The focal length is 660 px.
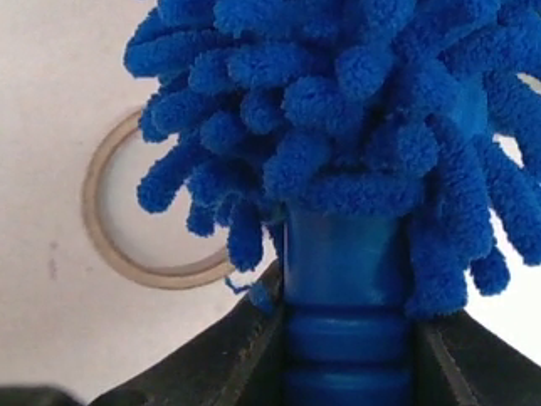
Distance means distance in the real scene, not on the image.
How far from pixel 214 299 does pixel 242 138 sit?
0.216m

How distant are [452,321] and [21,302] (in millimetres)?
269

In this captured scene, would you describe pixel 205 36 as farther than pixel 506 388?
Yes

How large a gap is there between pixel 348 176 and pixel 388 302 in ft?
0.079

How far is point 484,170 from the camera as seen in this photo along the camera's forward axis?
11.1cm

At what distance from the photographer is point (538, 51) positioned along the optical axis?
4.22 inches

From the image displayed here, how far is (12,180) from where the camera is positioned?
34.0cm

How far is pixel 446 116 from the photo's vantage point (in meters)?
0.106

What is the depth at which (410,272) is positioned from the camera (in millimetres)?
115

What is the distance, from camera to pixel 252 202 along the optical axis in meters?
0.124

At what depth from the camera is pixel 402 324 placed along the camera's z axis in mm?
115

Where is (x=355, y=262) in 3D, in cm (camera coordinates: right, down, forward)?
(1.5, 1.0, 11.3)

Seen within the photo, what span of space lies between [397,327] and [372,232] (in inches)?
0.69

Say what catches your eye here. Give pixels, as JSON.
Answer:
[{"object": "tape ring", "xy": [130, 217]}]

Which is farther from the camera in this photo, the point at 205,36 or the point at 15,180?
the point at 15,180

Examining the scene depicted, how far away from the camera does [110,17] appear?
1.156ft

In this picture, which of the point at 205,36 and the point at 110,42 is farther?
the point at 110,42

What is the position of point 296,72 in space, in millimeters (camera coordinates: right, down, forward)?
(4, -21, 107)
